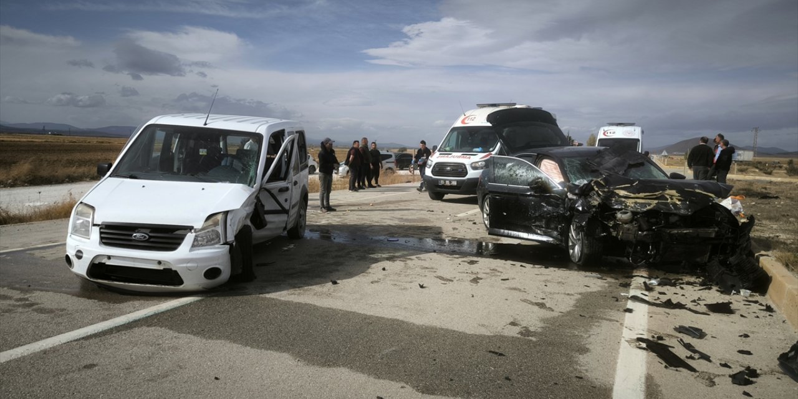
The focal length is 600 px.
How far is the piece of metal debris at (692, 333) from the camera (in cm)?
516.4
